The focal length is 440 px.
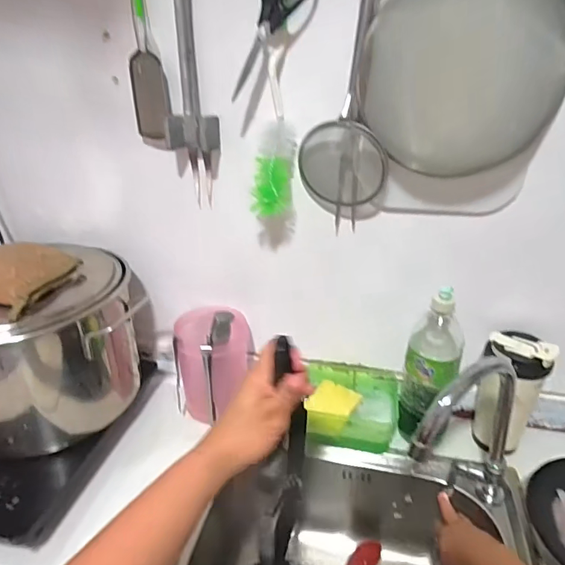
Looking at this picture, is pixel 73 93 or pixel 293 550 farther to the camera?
pixel 293 550

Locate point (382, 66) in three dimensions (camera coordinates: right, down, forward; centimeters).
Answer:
(11.8, -25.5, 51.6)

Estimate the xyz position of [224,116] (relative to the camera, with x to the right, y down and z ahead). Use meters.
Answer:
(-0.080, -0.231, 0.608)

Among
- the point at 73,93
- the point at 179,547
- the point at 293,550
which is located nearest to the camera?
the point at 179,547

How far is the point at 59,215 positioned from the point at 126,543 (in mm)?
606

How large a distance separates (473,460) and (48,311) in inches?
25.39

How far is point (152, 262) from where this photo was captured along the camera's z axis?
2.553 ft

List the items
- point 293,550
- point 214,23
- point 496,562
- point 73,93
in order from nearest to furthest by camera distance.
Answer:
1. point 496,562
2. point 214,23
3. point 73,93
4. point 293,550

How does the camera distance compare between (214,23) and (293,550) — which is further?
(293,550)

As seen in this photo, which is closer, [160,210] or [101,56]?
[101,56]

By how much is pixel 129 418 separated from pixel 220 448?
447 mm

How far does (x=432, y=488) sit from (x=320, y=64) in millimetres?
623

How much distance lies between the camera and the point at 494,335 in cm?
63.7

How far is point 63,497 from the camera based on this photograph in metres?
0.624

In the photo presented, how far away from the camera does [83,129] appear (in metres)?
0.670

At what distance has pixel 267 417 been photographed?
1.217ft

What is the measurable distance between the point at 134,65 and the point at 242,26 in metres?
0.152

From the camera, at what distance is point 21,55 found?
61.7 cm

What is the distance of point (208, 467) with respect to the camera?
1.130 ft

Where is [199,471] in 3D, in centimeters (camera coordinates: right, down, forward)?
(-6.5, 14.8, 34.1)

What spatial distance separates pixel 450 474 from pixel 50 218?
0.772 meters

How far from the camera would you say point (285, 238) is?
26.63 inches

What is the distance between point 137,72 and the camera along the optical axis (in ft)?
1.913
